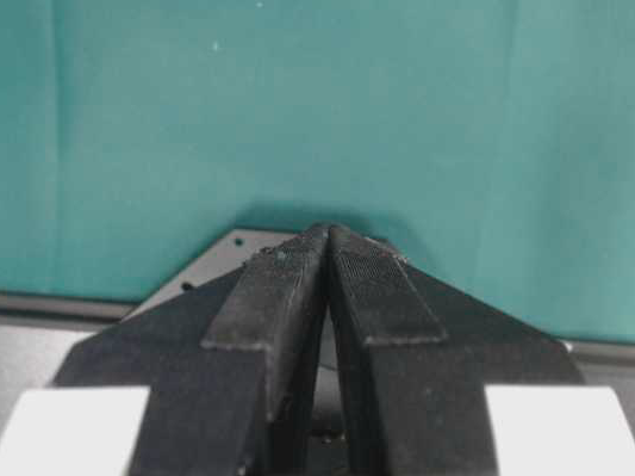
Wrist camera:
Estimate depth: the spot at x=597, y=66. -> 40.8 cm
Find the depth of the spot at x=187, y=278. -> 43.4 cm
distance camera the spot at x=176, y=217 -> 43.6 cm
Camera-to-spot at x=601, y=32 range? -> 40.2 cm
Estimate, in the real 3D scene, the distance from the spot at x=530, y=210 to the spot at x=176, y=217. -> 20.3 cm
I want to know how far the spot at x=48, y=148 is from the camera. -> 42.3 cm
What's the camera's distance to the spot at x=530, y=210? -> 43.4 cm
